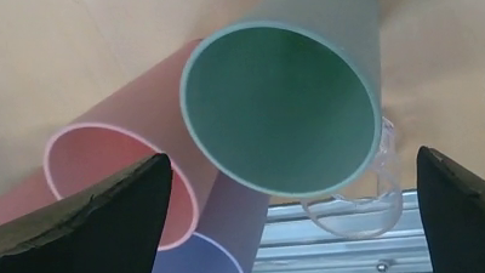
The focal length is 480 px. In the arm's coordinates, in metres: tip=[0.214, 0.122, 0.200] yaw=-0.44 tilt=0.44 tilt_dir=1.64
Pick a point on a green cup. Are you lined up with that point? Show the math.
Green cup: pixel (280, 87)
Going straight down, the gripper lands at: (365, 0)
Error right in the image ≈ -0.038 m
Error up in the image ≈ -0.032 m
Image right, in the arm's axes = (cos(yaw), sin(yaw)) = (cos(-0.44), sin(-0.44)) = (0.905, -0.426)
Image up, in the arm's axes = (-sin(yaw), cos(yaw)) = (0.426, 0.905)
Move = error right * image right + error up * image up = -0.038 * (0.905, -0.426) + (-0.032) * (0.426, 0.905) = (-0.048, -0.013) m
Goal = tip + move = (0.214, 0.122) + (-0.048, -0.013) = (0.166, 0.109) m
Length of the move = sqrt((-0.048)^2 + (-0.013)^2) = 0.050 m
Lined up (within 0.02 m)? 0.050 >= 0.02, so no
